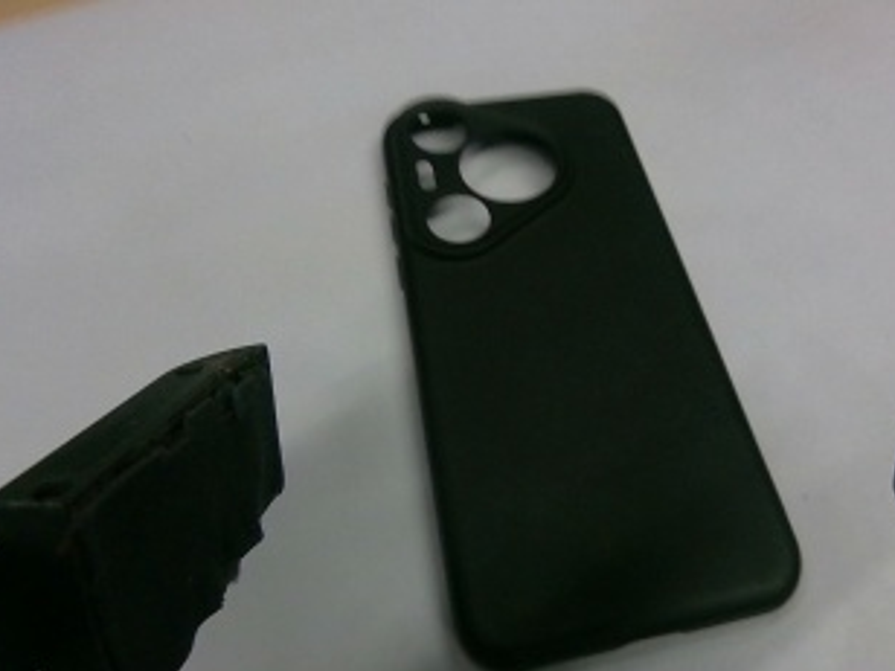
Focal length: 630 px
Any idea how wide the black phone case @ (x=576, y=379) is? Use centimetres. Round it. Roughly 8 centimetres.
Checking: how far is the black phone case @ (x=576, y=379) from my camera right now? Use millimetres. Looks like 156 millimetres.
